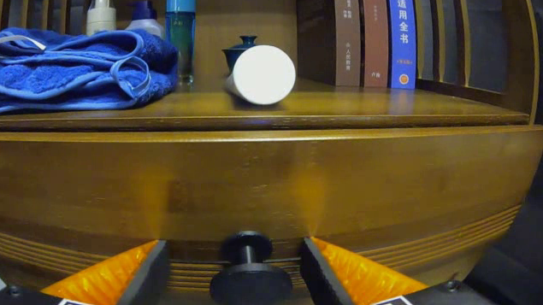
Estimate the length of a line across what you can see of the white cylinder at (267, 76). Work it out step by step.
Actual size ~ 4.1 cm
Endpoints: (236, 61), (292, 89)
Size in pixels = sqrt((292 - 236)**2 + (89 - 61)**2) = 63 px
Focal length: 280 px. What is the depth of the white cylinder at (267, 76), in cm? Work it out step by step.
Depth = focal length * actual size / size in pixels = 280 * 4.1 / 63 = 18.2 cm
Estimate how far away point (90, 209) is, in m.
0.141
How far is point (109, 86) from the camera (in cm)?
18.3
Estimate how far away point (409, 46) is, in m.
0.330
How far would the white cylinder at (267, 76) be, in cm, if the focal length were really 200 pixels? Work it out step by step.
Depth = focal length * actual size / size in pixels = 200 * 4.1 / 63 = 13.0 cm
